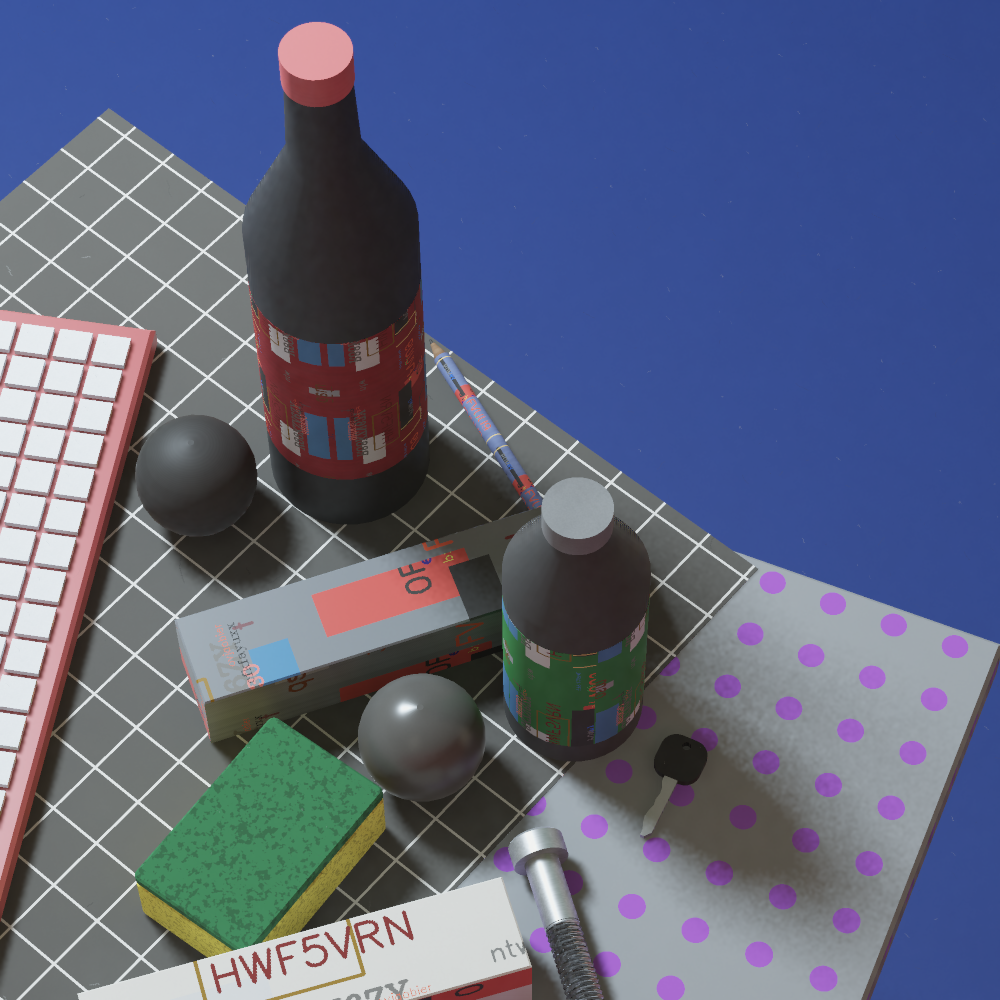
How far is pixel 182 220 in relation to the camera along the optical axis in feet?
5.374

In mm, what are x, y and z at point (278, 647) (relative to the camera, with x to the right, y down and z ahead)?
(-99, 66, 1464)

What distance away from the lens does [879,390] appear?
239.2 cm

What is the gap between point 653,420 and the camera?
7.807ft

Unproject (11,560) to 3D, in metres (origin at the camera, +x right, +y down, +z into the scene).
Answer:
(-0.226, 0.028, 1.516)

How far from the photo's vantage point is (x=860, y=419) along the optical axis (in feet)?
7.804

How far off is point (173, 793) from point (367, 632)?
11.3cm

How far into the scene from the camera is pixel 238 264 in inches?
63.92

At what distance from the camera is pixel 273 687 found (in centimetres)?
145.9

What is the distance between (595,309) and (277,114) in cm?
30.6

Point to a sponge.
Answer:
(261,845)

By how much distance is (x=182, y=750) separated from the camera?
1.481m

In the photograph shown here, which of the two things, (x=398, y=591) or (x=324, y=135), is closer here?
(x=324, y=135)

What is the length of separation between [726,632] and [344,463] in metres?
0.193

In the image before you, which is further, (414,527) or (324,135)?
(414,527)

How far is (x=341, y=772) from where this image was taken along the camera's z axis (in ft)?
4.699

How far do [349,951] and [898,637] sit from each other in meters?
0.306

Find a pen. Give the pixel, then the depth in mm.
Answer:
(486, 428), 1561 mm
